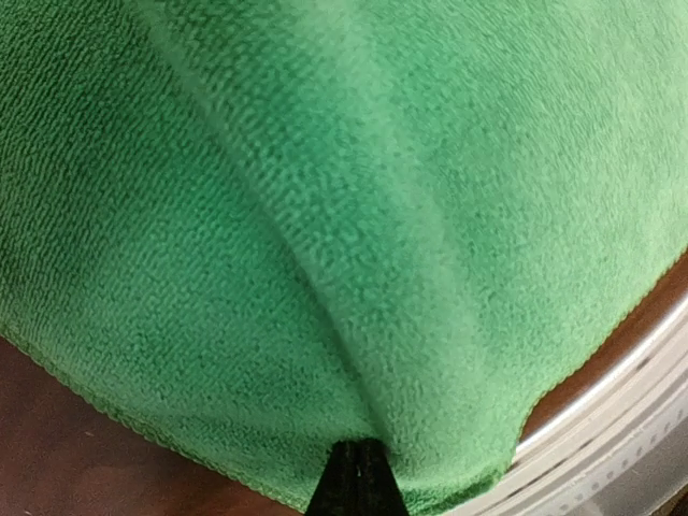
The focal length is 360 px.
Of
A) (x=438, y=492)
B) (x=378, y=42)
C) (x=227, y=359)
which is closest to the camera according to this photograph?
(x=378, y=42)

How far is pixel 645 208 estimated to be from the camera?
0.245 ft

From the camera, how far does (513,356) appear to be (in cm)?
8.3

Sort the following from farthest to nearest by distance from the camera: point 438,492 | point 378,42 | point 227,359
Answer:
1. point 438,492
2. point 227,359
3. point 378,42

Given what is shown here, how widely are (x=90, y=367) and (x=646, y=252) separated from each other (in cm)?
14.9

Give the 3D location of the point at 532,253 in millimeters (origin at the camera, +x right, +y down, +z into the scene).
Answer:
(40, -4, 73)

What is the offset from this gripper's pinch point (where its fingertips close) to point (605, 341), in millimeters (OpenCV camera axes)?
(79, -30, 1)

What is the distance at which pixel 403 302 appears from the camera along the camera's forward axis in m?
0.068

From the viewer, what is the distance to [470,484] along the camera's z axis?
10.1cm

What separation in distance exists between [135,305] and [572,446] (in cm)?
16.5

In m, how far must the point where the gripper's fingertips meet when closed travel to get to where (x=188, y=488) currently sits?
0.058

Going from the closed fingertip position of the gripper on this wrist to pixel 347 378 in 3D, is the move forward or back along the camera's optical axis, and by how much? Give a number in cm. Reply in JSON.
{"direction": "back", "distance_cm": 1.8}

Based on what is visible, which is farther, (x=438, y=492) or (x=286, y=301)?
(x=438, y=492)

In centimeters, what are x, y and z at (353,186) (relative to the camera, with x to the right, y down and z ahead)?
(0.0, -1.4, 5.8)

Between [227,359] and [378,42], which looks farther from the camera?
[227,359]

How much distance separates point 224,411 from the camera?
7.5 centimetres

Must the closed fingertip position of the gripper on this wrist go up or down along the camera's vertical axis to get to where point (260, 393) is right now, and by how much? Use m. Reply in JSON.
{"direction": "up", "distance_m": 0.025}

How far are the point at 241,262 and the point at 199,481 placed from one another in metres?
0.078

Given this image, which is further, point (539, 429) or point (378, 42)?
point (539, 429)

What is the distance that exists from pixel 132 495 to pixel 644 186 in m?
0.188

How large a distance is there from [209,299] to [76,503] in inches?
5.15

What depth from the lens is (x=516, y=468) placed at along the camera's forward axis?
0.396ft

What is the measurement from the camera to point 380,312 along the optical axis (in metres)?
0.068

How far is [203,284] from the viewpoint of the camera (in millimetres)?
65

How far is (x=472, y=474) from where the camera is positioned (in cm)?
9.7

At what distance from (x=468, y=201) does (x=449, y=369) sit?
0.037m

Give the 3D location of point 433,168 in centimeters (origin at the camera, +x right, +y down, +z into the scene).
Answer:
(1.4, -1.8, 6.1)
